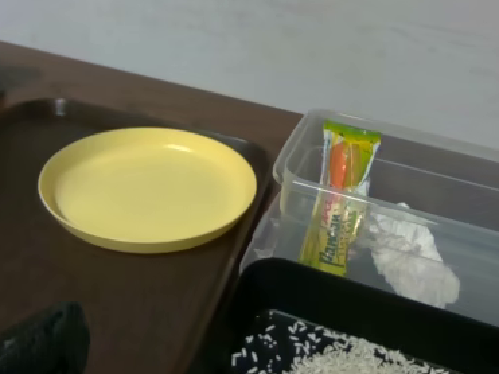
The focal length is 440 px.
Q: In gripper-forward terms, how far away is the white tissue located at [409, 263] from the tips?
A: approx. 20.0 centimetres
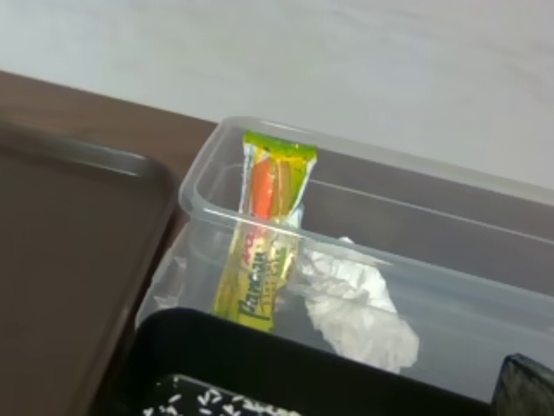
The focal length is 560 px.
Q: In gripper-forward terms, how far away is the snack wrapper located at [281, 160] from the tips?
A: approx. 25.8 centimetres
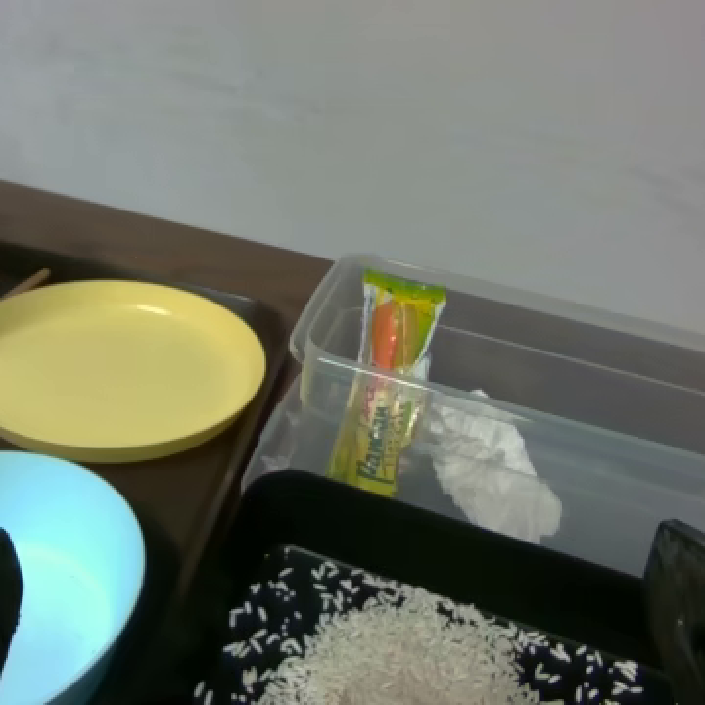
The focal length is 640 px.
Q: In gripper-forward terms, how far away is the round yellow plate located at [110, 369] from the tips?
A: approx. 28.9 centimetres
